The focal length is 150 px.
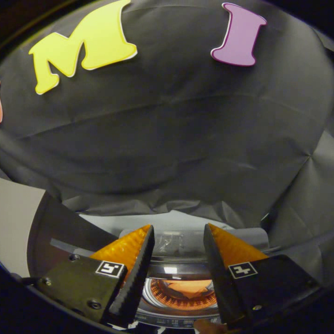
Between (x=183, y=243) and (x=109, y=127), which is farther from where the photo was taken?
(x=109, y=127)

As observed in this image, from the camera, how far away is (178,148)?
1.906 feet

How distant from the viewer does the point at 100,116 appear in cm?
41.9

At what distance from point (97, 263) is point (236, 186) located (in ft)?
2.458

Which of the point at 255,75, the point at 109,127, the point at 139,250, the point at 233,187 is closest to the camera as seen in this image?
the point at 139,250

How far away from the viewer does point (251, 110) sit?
390 mm

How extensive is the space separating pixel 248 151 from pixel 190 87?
1.165 feet

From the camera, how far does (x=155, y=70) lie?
1.003 feet

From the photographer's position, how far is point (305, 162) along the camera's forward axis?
368mm

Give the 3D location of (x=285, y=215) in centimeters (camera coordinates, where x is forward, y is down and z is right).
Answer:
(48.9, 25.6, 53.4)

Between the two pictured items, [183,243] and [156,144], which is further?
[156,144]

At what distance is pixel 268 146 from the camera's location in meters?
0.448

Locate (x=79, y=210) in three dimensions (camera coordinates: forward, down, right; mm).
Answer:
(1134, 441, -810)

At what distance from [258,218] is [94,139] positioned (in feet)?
3.280

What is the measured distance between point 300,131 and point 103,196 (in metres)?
1.209

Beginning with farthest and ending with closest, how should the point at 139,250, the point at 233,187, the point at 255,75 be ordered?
the point at 233,187
the point at 255,75
the point at 139,250

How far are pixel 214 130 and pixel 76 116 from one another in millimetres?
481

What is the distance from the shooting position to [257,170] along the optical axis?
1.826ft

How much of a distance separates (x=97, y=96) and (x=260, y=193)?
2.655 ft

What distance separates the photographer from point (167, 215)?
1.137 meters

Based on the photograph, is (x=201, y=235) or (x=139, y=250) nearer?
(x=139, y=250)

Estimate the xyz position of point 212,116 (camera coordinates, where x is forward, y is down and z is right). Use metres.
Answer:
(0.446, -0.192, 0.145)

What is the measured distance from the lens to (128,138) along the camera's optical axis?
0.518m
